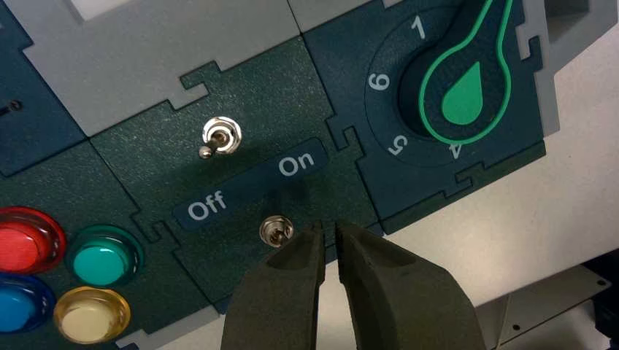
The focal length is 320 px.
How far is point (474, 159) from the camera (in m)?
0.163
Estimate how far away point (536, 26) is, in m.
0.146
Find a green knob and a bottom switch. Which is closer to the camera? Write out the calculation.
Green knob: at (467, 81), depth ≈ 12.7 cm
Bottom switch: at (276, 230), depth ≈ 15.4 cm
Comparison: 12.7 < 15.4
Closer: green knob
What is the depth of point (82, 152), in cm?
13.0
